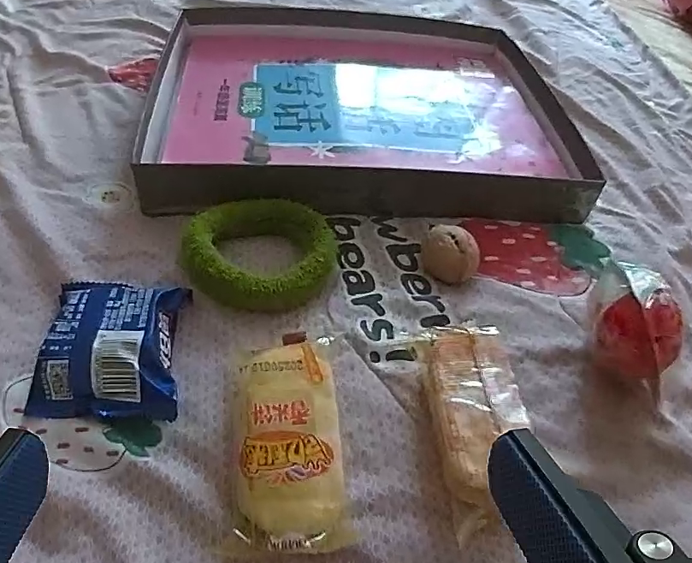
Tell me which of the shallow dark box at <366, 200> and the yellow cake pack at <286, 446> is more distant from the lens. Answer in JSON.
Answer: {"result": "shallow dark box"}
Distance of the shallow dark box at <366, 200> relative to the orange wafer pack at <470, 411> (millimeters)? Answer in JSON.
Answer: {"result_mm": 150}
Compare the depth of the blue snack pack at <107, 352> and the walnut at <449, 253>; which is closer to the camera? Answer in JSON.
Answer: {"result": "blue snack pack"}
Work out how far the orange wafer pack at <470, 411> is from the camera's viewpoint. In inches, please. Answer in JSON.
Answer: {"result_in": 8.1}
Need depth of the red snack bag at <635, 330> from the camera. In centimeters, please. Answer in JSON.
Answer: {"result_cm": 21.8}
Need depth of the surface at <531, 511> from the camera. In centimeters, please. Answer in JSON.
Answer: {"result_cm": 9.2}
